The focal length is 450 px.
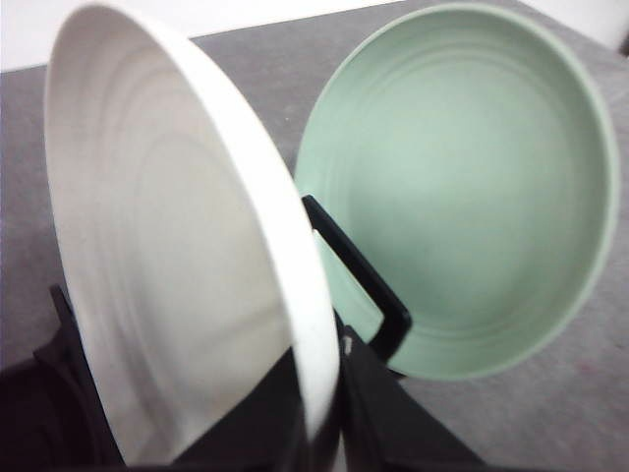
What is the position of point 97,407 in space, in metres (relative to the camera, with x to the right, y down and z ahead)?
(-0.120, 0.090, 0.234)

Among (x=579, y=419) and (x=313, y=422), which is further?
(x=579, y=419)

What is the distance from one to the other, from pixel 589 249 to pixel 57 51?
22.4cm

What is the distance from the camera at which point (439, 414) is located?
0.283m

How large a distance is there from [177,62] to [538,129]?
0.184 m

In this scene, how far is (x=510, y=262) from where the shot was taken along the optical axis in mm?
232

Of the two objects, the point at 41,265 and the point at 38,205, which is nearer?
the point at 41,265

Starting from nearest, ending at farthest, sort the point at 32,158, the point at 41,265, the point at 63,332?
1. the point at 63,332
2. the point at 41,265
3. the point at 32,158

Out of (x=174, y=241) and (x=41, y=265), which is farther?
(x=41, y=265)

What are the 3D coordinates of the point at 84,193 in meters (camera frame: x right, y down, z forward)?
(-0.118, -0.020, 0.218)

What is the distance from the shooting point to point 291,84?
20.10 inches

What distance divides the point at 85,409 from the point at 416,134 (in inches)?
9.79

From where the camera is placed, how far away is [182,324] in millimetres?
183

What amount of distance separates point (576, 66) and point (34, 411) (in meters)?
0.324

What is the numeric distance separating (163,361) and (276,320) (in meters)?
0.098

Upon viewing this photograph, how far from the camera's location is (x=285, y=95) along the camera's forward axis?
49.3 cm

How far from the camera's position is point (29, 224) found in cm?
33.8

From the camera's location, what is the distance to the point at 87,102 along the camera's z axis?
0.583 ft

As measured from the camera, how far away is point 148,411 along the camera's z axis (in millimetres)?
218

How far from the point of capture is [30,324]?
0.942ft

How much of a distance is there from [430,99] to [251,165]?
202 millimetres

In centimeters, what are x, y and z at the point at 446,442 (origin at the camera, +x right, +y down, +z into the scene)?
(2.0, 3.4, 7.4)

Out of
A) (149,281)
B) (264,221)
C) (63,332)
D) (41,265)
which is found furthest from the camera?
(41,265)
